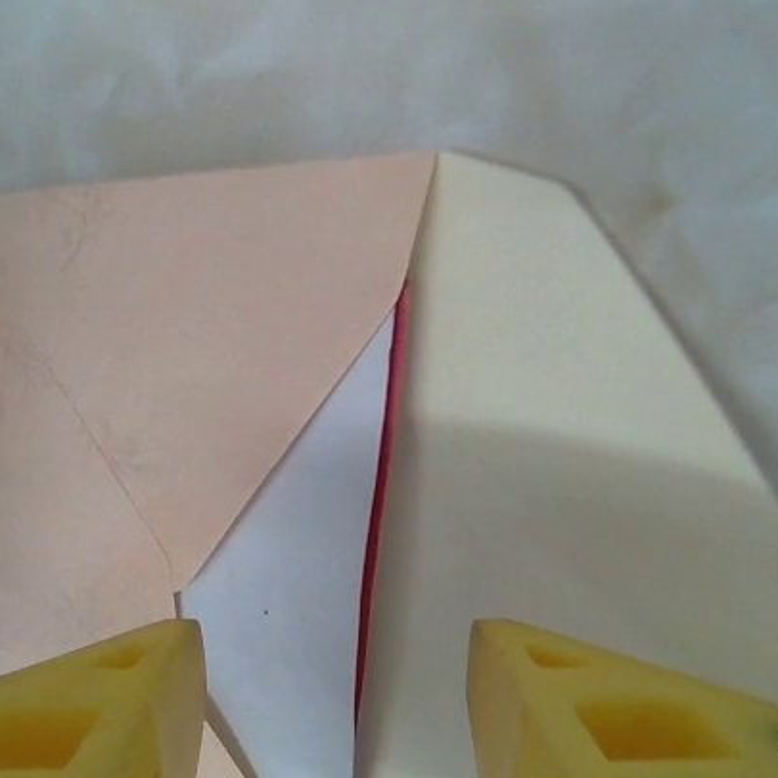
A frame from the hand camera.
The envelope located at (142, 345): lateral and vertical shift needed to align the TCP? Round it.
Answer: Approximately 3 cm to the left and 2 cm up.
What forward distance along the tool axis separates the fingertips from the envelope located at (142, 345)? Round it.
Answer: It's 5 cm.
